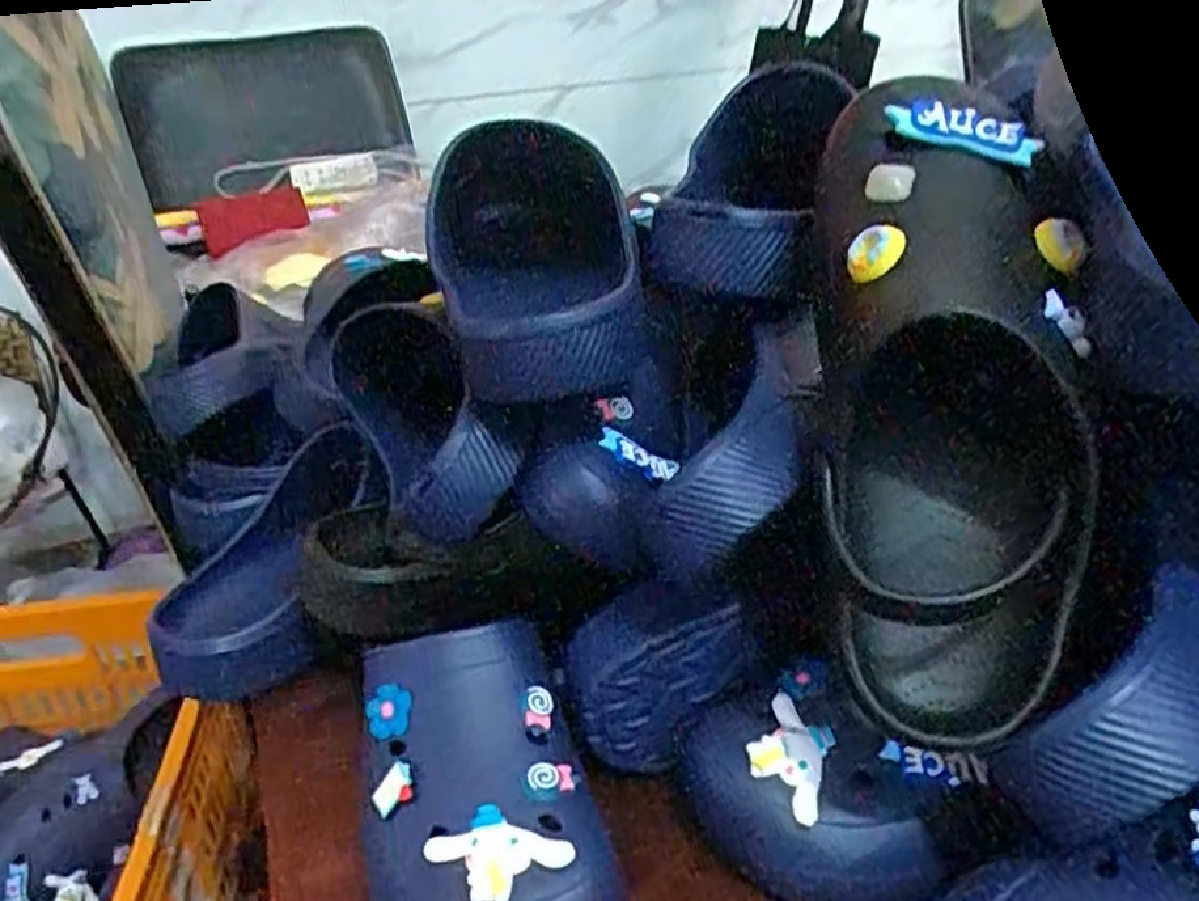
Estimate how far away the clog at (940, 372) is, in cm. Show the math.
Endpoints: (953, 79), (967, 749)
Actual size ≈ 28.4 cm
Size in pixels = √((967 − 953)² + (749 − 79)²) = 670 px
Focal length ≈ 890 px
Depth = focal length × actual size ÷ size in pixels = 890 × 28.4 ÷ 670 = 37.7 cm
